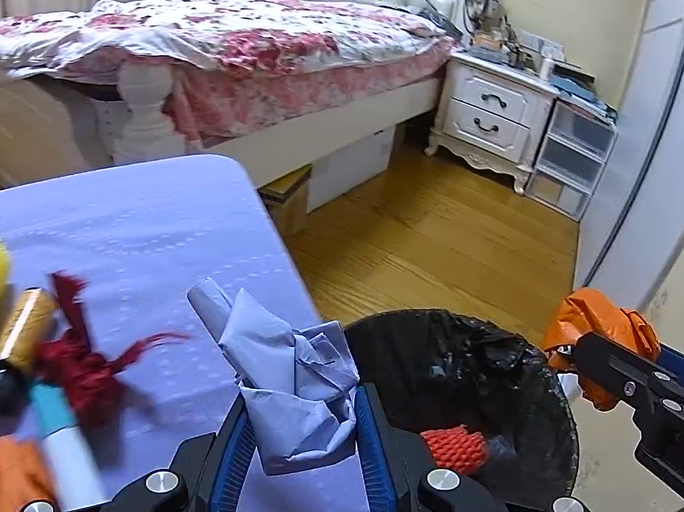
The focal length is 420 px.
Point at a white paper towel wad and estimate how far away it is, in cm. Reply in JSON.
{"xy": [297, 377], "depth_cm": 11.7}
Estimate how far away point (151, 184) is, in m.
0.322
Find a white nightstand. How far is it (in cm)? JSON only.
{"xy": [491, 118], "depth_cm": 167.1}
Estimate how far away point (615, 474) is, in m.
0.399
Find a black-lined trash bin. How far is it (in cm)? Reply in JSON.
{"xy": [438, 368], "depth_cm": 42.4}
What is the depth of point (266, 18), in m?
1.045
